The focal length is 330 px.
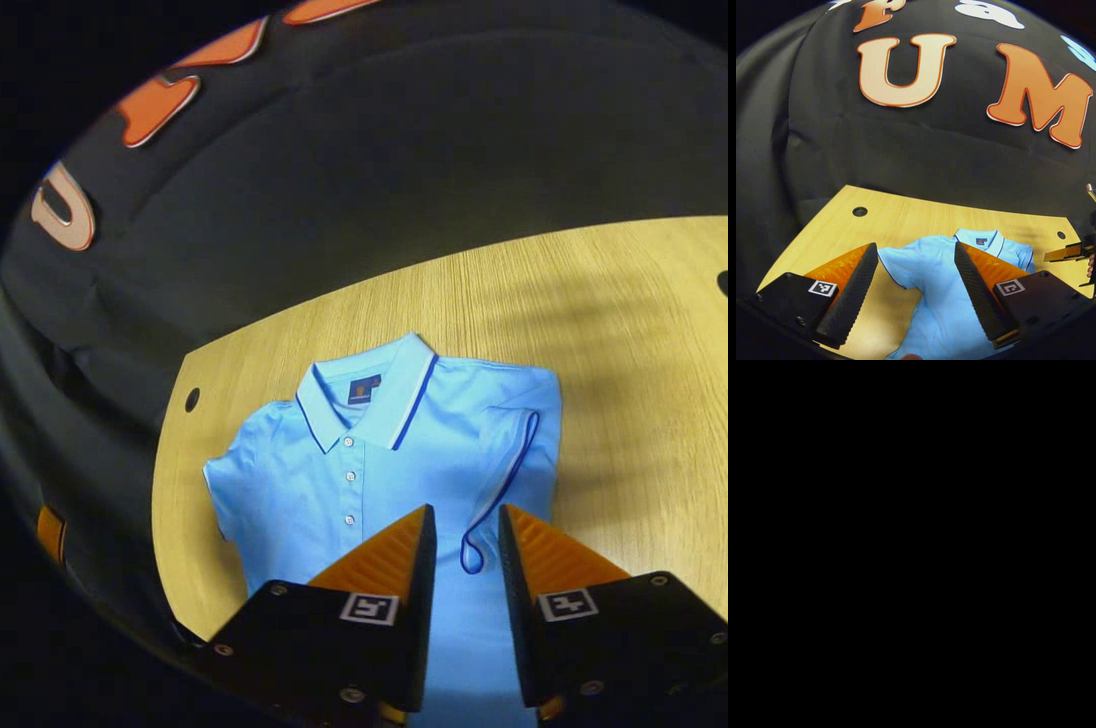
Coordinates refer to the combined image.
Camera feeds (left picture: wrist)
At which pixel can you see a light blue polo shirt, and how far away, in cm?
(373, 485), 25.7 cm

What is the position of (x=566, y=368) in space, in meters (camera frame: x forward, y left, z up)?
(0.217, -0.156, -0.003)

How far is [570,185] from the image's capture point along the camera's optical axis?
22.1cm

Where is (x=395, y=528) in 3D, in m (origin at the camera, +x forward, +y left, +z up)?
(0.117, -0.009, -0.076)

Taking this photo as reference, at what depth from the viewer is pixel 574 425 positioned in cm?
19.4

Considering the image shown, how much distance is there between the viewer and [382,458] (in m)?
0.265

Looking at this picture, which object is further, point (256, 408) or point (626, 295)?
point (256, 408)

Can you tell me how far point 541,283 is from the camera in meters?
0.267

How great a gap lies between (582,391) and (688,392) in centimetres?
9.0

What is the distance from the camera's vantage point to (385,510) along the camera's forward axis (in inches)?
9.47

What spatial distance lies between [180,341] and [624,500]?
2.426 feet

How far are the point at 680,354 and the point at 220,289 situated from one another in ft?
1.812

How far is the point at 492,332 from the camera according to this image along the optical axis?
0.271 meters

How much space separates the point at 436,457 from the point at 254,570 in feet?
0.853

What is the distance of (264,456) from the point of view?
338 mm

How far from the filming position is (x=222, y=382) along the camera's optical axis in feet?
1.610

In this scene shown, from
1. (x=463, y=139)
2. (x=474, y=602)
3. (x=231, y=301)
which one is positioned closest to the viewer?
(x=474, y=602)

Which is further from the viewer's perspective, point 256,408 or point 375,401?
point 256,408

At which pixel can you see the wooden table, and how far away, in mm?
[696,425], 134 mm
